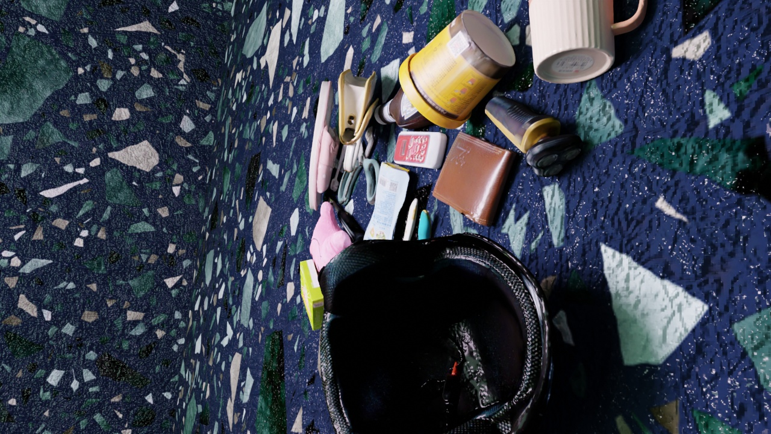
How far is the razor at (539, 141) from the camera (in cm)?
64.3
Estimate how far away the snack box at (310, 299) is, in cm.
108.3
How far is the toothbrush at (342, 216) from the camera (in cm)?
109.3
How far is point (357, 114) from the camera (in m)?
0.977
